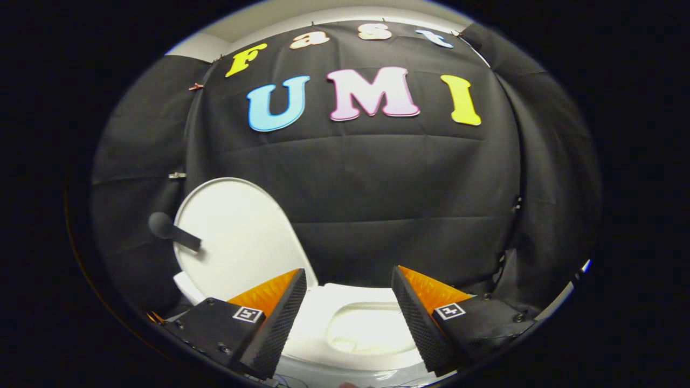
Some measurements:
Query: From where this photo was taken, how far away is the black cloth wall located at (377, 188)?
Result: Around 69.1 centimetres.
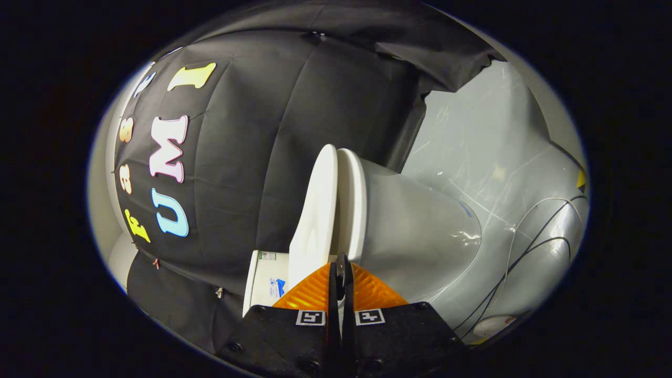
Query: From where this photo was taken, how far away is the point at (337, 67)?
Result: Around 53.3 centimetres.
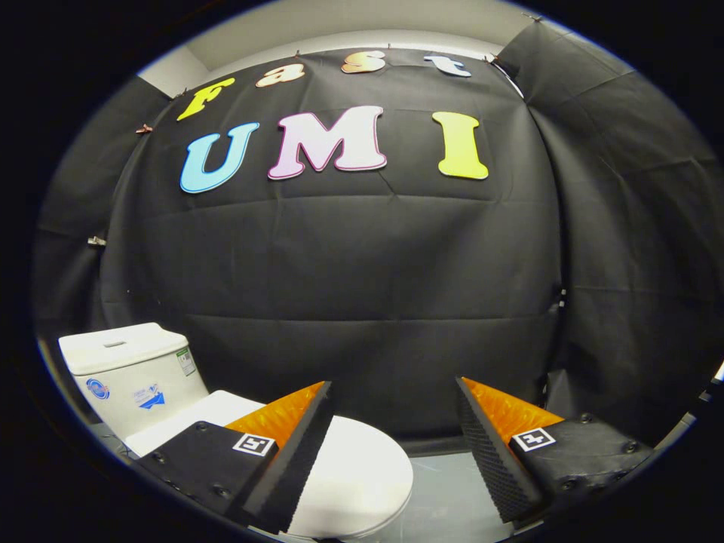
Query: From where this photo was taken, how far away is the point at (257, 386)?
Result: Around 66.2 centimetres.
